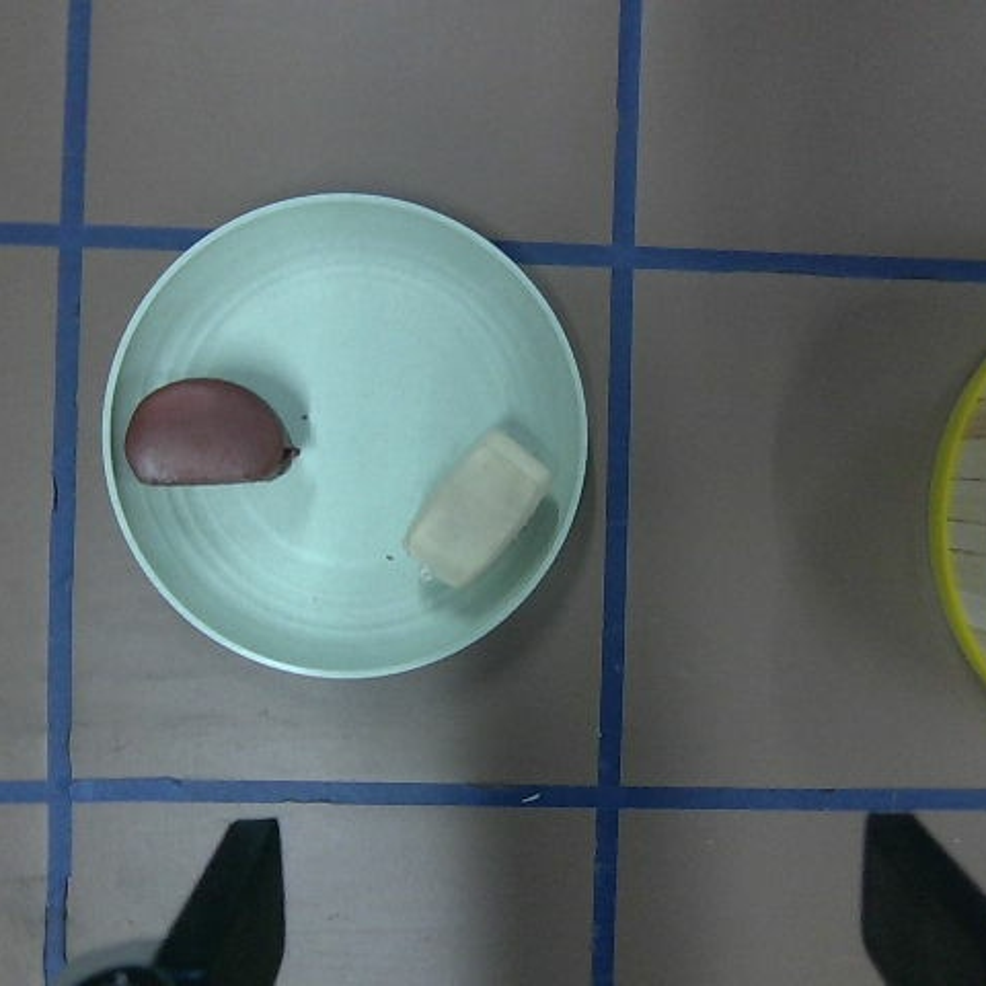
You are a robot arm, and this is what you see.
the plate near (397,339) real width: 20.0cm
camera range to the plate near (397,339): 41.5cm
